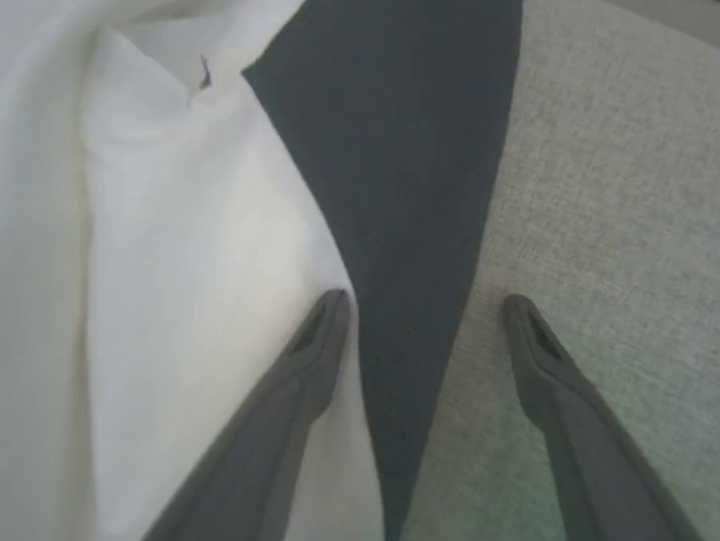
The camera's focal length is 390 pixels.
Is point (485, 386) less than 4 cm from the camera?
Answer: no
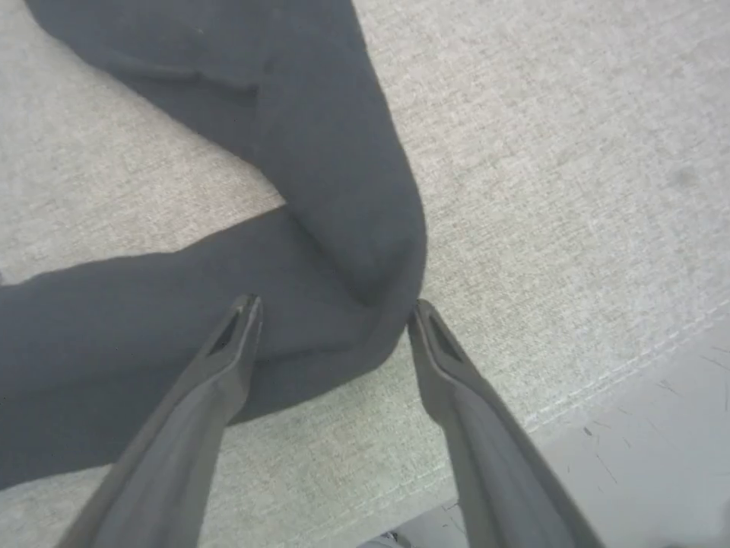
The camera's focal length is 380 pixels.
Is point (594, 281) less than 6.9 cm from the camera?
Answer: no
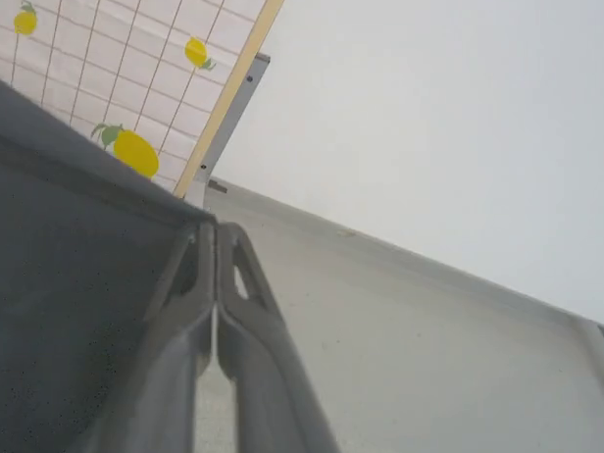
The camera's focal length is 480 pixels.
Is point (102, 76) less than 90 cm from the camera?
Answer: yes
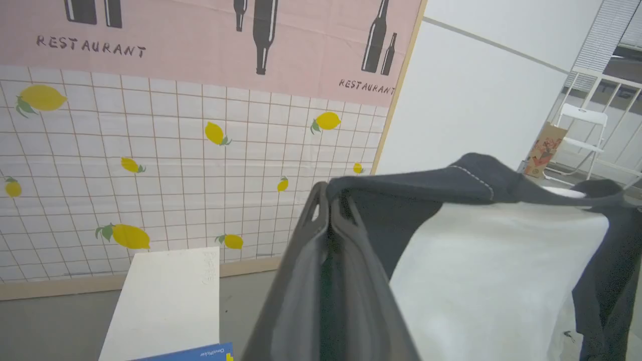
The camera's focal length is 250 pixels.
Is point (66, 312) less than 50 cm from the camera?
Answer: no
